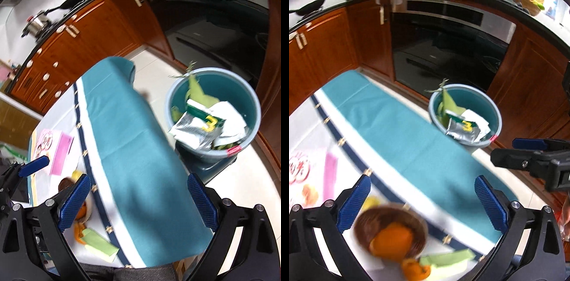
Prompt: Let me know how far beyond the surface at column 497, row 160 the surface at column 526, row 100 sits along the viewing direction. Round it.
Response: 29 cm

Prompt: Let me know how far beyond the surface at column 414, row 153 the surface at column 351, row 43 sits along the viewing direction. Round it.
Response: 52 cm

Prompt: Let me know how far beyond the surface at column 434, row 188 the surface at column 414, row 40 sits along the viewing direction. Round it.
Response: 31 cm

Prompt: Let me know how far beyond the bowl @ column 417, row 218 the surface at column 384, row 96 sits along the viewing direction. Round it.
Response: 15 cm

